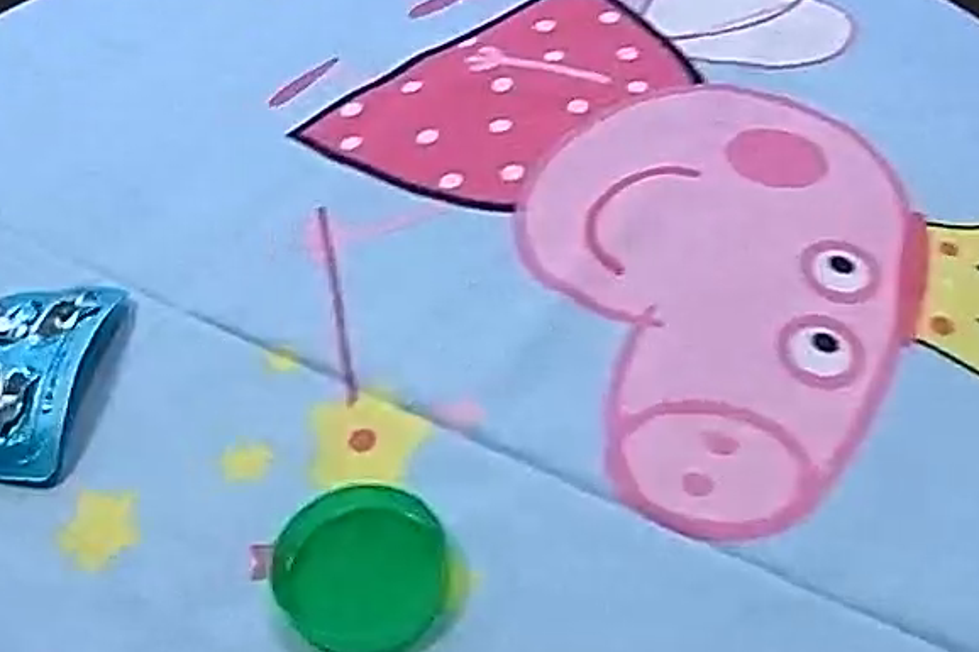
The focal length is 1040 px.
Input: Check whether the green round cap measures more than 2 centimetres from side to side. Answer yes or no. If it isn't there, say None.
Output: yes
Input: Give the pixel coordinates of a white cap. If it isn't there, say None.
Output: None
